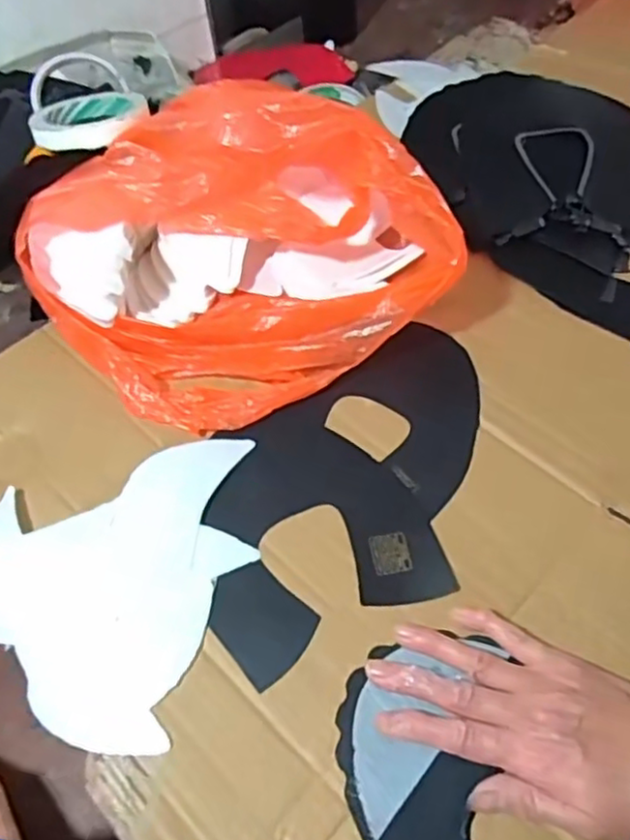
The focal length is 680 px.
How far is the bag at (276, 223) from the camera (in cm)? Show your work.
Endpoints: (81, 359), (393, 135)
True size ≈ 31.4 cm
Size in pixels = √((393 − 81)² + (359 − 135)²) = 384 px
Distance from the camera = focal length × true size / size in pixels = 680 × 31.4 / 384 = 55.6 cm
